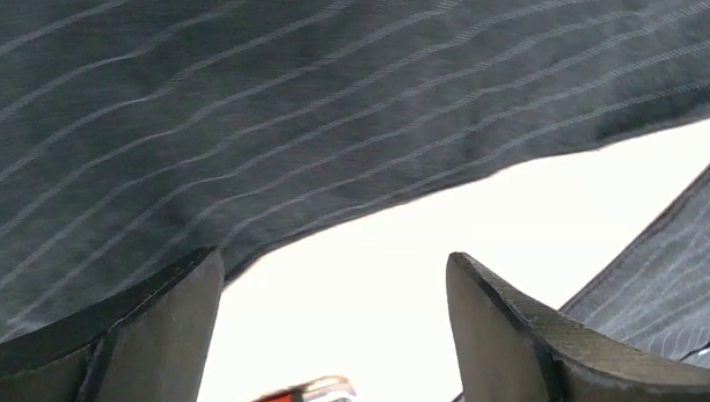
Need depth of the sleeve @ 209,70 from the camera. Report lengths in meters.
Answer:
0.125 meters
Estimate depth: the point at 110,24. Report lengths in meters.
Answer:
0.110 meters
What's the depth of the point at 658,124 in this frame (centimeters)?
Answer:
17.1 centimeters
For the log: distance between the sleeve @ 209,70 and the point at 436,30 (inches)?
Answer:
2.4 inches
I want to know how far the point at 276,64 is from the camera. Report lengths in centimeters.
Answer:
12.8 centimeters
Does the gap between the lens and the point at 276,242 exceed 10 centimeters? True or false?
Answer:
True
